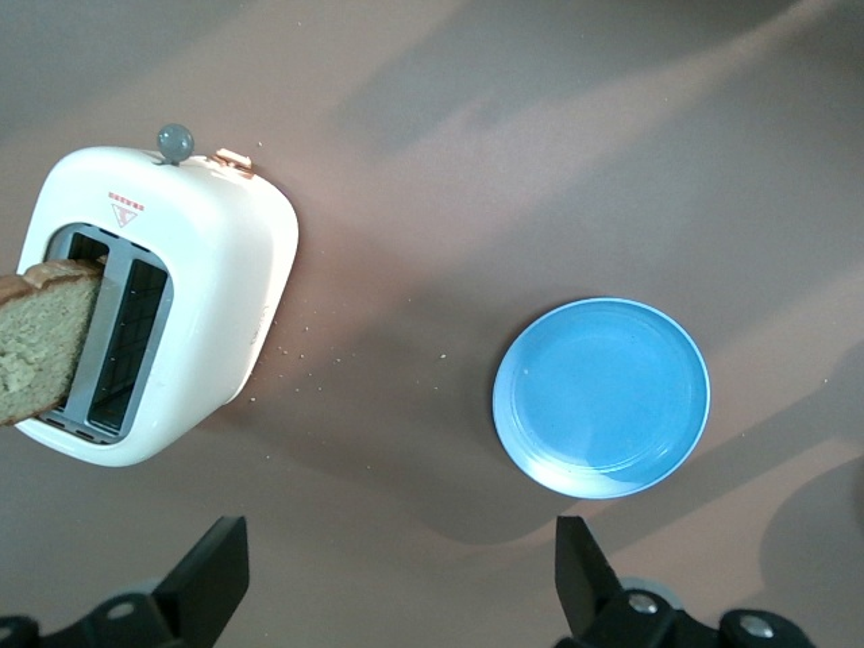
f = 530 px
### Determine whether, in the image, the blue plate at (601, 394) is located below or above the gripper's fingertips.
Above

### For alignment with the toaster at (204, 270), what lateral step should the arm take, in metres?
Left: 0.141 m

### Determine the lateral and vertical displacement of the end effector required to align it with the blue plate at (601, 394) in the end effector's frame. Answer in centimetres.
Right: 16.9 cm; down: 3.1 cm

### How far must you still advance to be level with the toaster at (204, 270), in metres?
Roughly 0.182 m

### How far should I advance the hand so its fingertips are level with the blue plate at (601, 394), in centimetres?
Roughly 34.1 cm

